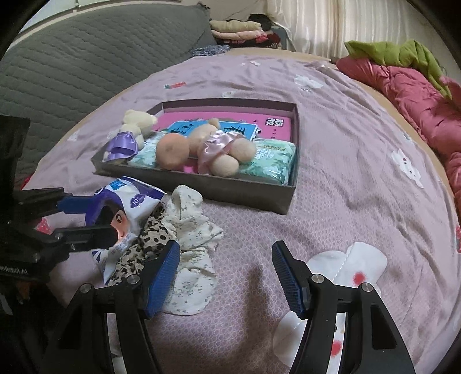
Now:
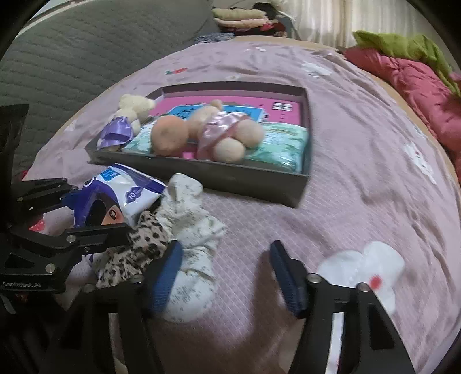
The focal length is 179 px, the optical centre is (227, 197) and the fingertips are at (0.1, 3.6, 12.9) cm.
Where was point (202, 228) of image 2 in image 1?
[203, 231]
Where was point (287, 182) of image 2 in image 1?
[276, 192]
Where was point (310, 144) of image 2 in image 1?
[298, 158]
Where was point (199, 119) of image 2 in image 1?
[199, 136]
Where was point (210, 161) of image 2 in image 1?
[209, 175]
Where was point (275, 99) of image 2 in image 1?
[268, 114]
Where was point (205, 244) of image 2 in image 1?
[205, 245]
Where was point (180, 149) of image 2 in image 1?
[182, 164]
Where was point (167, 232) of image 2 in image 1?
[172, 235]
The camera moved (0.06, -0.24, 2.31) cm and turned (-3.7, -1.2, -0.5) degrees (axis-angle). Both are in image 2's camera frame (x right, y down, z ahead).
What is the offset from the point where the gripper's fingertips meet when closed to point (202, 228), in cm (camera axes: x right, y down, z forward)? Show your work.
In image 1: (203, 231)
Lens distortion: small
Corrected for the turn = (203, 231) rotated by (3.7, 1.2, 0.5) degrees = (207, 219)
Parallax in y = 219 - 228 = -9 px, too small to triangulate
Depth by eye ~ 11.9 cm
Right of the camera = (x - centre x) * depth / focal length = (202 - 227) * 11.9 / 179 = -1.7 cm
Down from the camera = (y - centre y) * depth / focal length = (228 - 197) * 11.9 / 179 = 2.1 cm
Offset = (right, down, depth) - fingertips = (-1.7, 2.1, 11.9) - (0.1, 3.6, 12.9) = (-1.8, -1.5, -1.0) cm
Would the fingertips close on that exact spot? maybe
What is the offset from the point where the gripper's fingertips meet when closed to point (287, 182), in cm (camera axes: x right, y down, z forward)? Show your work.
In image 1: (276, 192)
Lens distortion: small
Corrected for the turn = (276, 192) rotated by (3.7, 1.2, 0.5) degrees = (280, 181)
Parallax in x = 280 - 287 = -7 px, too small to triangulate
Depth by eye ~ 12.9 cm
Right of the camera ~ 4.5 cm
Down from the camera ~ -1.1 cm
Offset = (right, down, depth) - fingertips = (4.5, -1.1, 12.9) - (0.1, 3.6, 12.9) = (4.4, -4.7, 0.0) cm
Would the fingertips close on that exact spot? no
